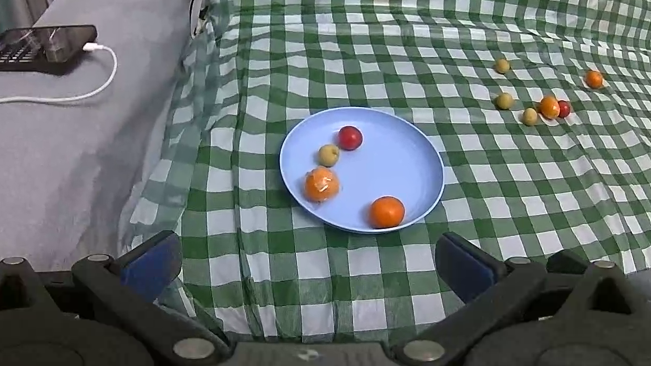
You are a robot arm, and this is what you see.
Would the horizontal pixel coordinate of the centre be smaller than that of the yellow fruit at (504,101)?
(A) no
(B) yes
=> (B) yes
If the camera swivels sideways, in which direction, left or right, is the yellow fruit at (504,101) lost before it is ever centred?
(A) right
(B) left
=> (B) left
